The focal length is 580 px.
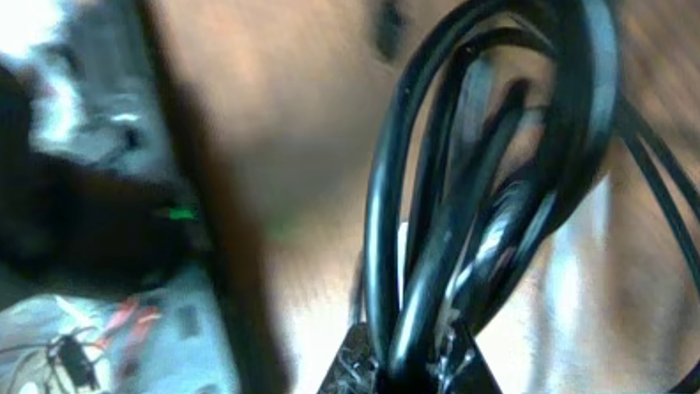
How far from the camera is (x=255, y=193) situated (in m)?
0.313

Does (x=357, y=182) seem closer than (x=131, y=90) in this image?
Yes

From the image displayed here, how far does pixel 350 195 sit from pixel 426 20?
0.320 feet

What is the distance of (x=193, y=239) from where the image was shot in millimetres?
287

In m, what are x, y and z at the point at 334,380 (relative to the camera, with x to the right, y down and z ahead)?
(-0.002, 0.025, 0.081)

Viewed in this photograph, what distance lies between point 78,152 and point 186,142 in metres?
0.061

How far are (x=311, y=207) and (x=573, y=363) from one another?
0.142 m

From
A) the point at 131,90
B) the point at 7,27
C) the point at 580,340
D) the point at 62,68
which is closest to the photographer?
the point at 580,340

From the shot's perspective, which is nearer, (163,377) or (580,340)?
(580,340)

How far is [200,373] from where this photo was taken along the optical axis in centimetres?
26.0

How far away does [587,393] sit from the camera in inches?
8.20

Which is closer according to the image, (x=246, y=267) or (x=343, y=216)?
(x=343, y=216)

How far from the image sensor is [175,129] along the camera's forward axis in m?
0.338

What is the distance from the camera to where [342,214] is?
282mm

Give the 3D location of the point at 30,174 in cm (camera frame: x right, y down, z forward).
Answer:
(-11.5, -0.9, 21.5)

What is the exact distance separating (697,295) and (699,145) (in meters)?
0.057

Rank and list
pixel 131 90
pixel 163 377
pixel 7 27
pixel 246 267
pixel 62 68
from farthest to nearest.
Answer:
pixel 7 27, pixel 62 68, pixel 131 90, pixel 246 267, pixel 163 377

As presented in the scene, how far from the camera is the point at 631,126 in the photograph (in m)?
0.224

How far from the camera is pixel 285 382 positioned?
273mm

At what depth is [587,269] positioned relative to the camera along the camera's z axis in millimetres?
219

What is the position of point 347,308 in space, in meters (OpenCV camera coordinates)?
(0.000, 0.051, 0.267)

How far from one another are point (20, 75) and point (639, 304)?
0.800 ft

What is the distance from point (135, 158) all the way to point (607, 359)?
0.831ft
